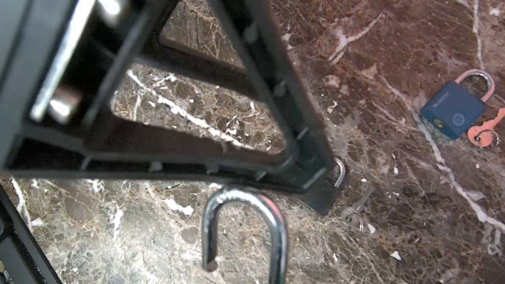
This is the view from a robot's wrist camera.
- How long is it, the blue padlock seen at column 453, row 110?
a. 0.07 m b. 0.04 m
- a. 0.07 m
